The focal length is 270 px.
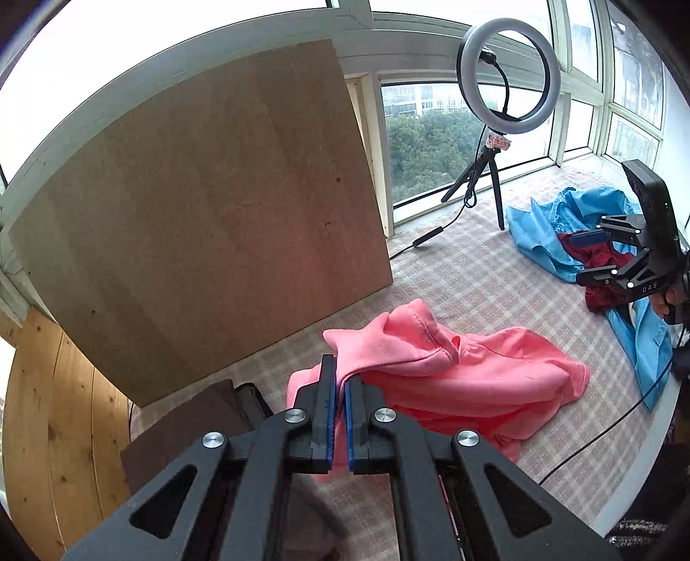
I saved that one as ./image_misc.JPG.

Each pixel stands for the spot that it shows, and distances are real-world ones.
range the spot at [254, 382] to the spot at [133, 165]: 0.32 m.
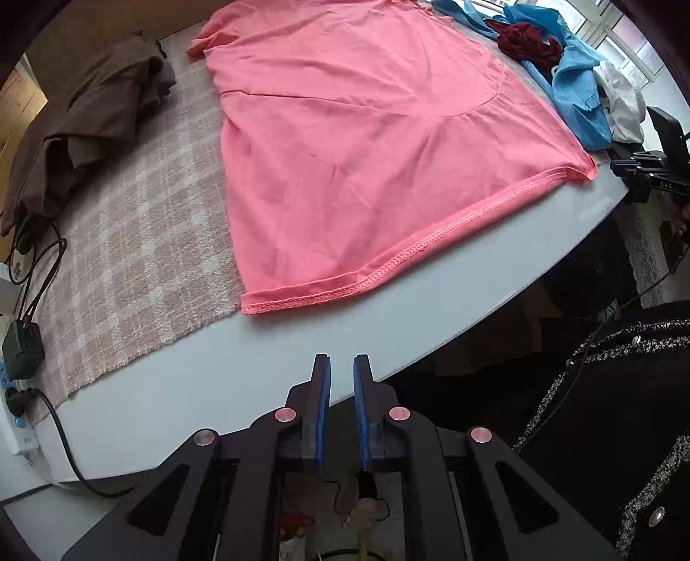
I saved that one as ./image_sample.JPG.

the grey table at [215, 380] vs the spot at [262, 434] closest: The spot at [262, 434].
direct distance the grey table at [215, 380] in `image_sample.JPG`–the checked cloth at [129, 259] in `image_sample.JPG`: 0.11 m.
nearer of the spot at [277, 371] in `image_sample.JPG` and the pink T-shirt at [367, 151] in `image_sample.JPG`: The spot at [277, 371] in `image_sample.JPG`.
